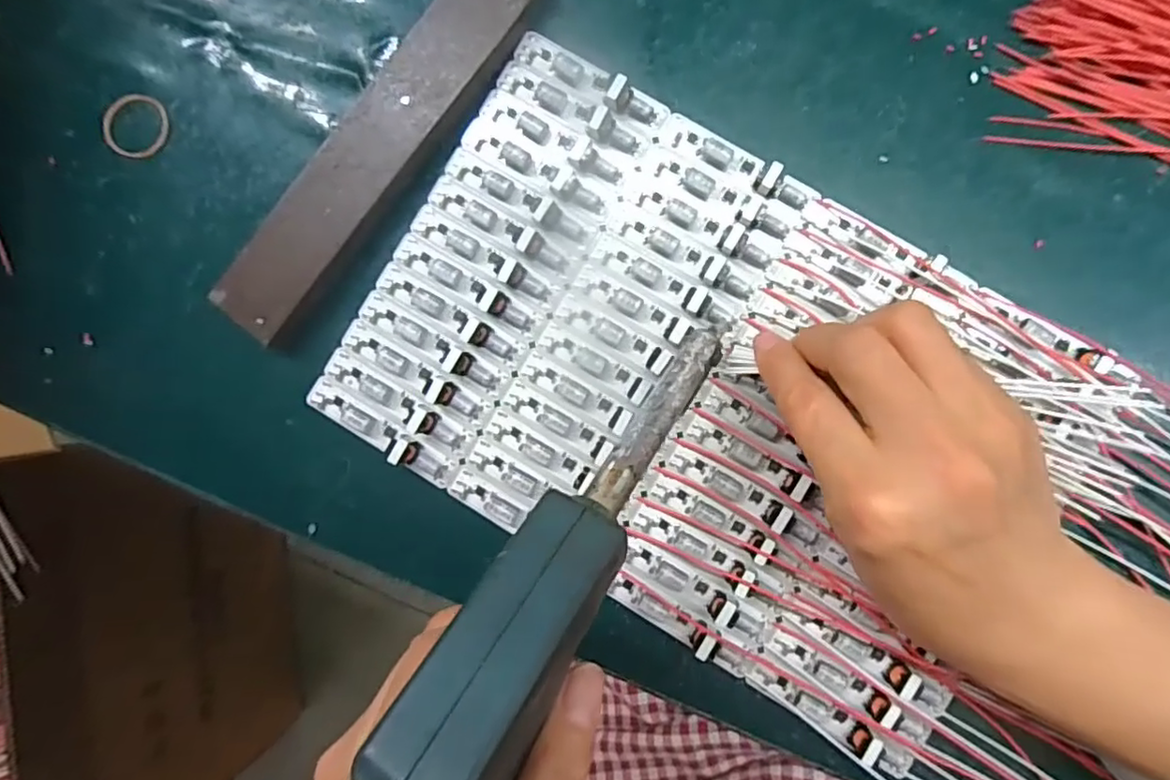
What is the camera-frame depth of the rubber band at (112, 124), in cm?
27.9
